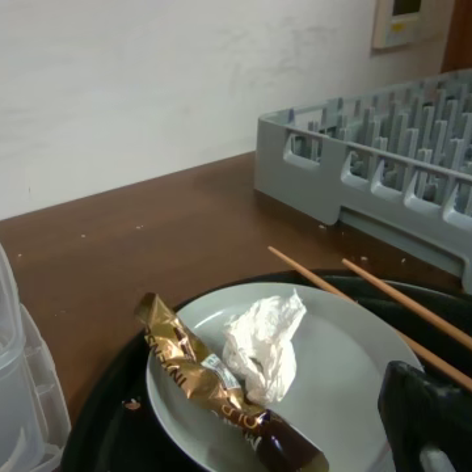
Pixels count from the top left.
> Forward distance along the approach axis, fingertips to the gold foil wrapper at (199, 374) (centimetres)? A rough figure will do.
~14 centimetres
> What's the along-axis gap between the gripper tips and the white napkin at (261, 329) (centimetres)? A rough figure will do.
~17 centimetres
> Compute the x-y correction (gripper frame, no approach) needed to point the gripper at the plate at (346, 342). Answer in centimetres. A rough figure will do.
right 14 centimetres, then down 15 centimetres
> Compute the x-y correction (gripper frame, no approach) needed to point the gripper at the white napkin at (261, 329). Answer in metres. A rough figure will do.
right 0.06 metres, then down 0.12 metres
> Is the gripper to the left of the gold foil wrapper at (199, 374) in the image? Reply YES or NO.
YES
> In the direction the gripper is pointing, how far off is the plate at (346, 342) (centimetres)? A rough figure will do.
~20 centimetres
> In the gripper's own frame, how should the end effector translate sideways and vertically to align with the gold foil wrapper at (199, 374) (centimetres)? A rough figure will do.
right 2 centimetres, then down 14 centimetres
